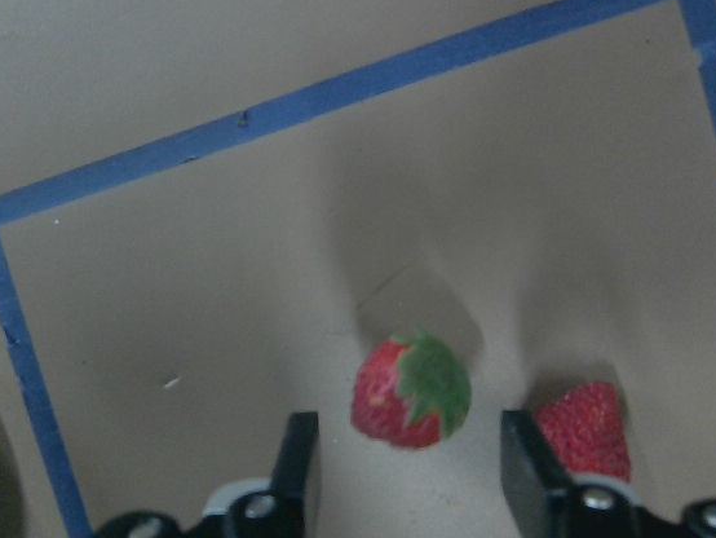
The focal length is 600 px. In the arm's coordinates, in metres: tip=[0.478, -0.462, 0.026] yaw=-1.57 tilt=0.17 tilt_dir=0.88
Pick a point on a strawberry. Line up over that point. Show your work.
Strawberry: pixel (411, 389)
Where the gripper would land: (409, 441)
Offset right in the image ≈ 0.000 m
Offset up in the image ≈ 0.013 m
Image right, in the arm's axes = (cos(yaw), sin(yaw)) = (cos(-1.57), sin(-1.57)) = (0.001, -1.000)
Image up, in the arm's axes = (-sin(yaw), cos(yaw)) = (1.000, 0.001)
Move = offset right × image right + offset up × image up = 0.000 × (0.001, -1.000) + 0.013 × (1.000, 0.001) = (0.013, 0.000) m
Target = tip + move = (0.478, -0.462) + (0.013, 0.000) = (0.491, -0.462) m
Length of the move = √(0.013² + 0.000²) = 0.013 m
Lined up already (within 0.02 m)? 0.013 < 0.02, so yes
